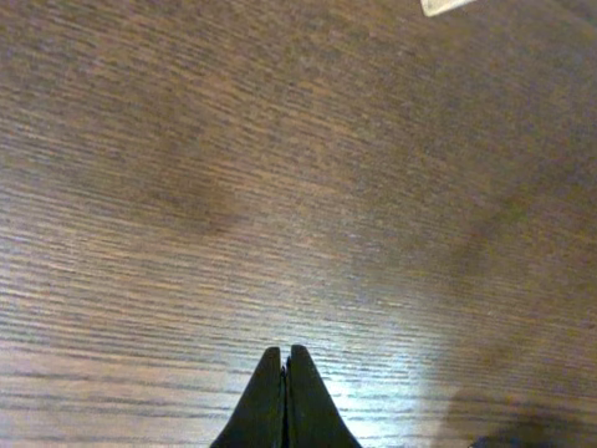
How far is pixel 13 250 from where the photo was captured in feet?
0.35

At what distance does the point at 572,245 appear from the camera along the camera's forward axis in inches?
6.18

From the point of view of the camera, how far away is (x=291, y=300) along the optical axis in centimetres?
13.1

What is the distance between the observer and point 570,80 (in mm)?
141

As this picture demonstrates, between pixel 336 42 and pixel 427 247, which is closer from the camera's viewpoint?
pixel 336 42

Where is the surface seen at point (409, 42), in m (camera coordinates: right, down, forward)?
(0.034, -0.055, 0.123)

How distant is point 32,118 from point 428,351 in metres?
0.15

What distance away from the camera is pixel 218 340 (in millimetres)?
127

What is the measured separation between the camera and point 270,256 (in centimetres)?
12.6

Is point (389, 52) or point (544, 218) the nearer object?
point (389, 52)

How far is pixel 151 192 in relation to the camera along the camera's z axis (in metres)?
0.11

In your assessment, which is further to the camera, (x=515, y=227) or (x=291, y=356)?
(x=515, y=227)

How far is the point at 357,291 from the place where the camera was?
13.6 cm

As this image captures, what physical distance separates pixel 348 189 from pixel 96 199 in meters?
0.07

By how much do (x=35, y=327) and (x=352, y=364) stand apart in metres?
0.10

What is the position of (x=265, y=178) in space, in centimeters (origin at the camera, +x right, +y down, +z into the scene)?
(-1.0, -1.3, 12.0)

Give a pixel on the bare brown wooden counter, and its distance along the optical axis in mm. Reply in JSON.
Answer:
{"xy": [202, 187], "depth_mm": 116}

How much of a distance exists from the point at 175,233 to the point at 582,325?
0.17 metres
